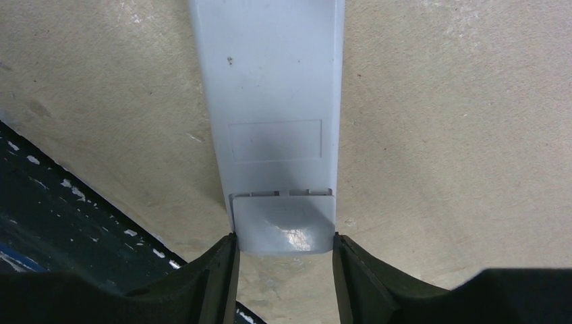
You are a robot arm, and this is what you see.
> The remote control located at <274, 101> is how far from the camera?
11.1 cm or so.
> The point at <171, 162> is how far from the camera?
14.4 cm or so.
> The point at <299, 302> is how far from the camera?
21.0 cm or so.
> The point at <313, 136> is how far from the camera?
11.9 cm or so.
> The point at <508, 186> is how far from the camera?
16.2 cm or so.
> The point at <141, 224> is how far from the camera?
16.5 cm or so.
